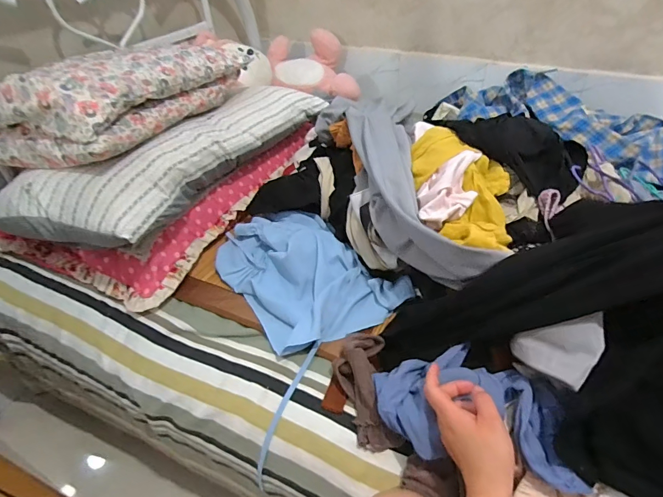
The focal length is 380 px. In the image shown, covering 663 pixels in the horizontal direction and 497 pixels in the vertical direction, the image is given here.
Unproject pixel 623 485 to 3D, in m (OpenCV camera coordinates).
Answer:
(0.334, 0.271, 0.412)

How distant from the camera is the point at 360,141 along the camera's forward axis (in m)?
0.724

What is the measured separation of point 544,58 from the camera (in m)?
1.201

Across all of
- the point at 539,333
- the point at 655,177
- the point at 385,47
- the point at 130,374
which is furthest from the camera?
the point at 385,47

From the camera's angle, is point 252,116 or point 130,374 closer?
point 130,374

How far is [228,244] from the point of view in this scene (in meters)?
0.817

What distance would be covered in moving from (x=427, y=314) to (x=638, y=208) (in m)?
0.316

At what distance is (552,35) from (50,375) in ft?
5.279

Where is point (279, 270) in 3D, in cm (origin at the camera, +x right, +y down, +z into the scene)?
(-10.0, 4.3, 74.4)

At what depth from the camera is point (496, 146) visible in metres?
0.643

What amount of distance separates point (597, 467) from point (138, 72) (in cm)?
91.9

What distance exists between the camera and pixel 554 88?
3.513 ft

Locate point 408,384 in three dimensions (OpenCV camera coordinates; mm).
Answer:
(104, 181, 498)

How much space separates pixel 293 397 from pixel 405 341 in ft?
0.626

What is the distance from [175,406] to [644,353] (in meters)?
0.673

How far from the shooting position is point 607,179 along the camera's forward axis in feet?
2.263

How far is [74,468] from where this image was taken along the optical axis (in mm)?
1021

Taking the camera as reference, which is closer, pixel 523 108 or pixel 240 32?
pixel 523 108

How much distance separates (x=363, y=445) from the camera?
517 mm

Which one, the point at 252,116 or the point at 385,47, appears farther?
the point at 385,47

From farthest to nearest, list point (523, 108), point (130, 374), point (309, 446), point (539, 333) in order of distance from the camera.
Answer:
point (523, 108) → point (130, 374) → point (309, 446) → point (539, 333)

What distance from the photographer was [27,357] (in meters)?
0.774

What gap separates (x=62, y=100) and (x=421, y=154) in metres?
0.586
